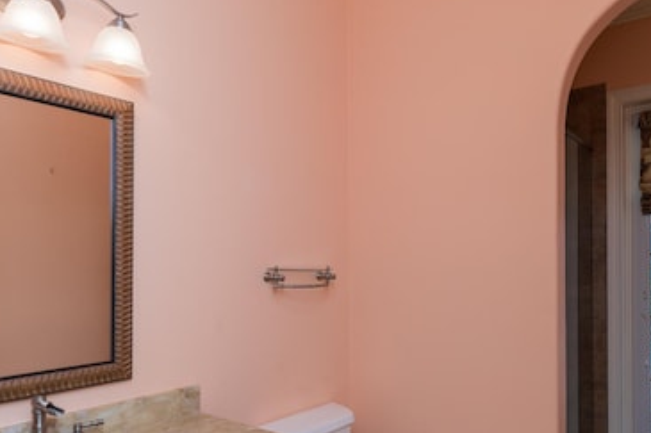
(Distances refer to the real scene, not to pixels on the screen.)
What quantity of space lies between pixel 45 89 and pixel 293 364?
55.4 inches

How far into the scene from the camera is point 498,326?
209 centimetres

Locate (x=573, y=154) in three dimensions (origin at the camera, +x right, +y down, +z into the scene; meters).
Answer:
(1.54, -0.38, 3.17)

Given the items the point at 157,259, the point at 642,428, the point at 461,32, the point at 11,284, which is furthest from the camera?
the point at 642,428

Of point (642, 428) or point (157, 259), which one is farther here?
point (642, 428)

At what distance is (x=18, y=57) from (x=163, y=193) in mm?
563

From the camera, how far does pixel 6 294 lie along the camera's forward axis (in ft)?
4.95

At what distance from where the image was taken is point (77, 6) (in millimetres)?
1699

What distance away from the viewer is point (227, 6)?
2.14 m

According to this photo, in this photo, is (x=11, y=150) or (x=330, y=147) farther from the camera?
(x=330, y=147)

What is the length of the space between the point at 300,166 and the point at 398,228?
0.54 meters

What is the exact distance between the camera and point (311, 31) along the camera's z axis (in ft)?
8.24

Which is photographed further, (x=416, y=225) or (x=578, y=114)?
(x=578, y=114)

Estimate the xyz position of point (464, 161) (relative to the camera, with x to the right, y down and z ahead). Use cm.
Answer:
(61, -24, 225)

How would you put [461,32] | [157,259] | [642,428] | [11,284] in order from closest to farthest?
[11,284]
[157,259]
[461,32]
[642,428]

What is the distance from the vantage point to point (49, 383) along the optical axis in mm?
1532

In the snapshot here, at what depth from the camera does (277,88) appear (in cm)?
232

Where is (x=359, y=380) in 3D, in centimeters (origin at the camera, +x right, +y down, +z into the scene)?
(17, 83, 254)

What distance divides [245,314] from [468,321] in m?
0.95

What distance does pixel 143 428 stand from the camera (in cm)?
170

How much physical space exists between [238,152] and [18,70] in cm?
78

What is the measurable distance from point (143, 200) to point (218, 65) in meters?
0.63

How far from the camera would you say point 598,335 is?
10.3 ft
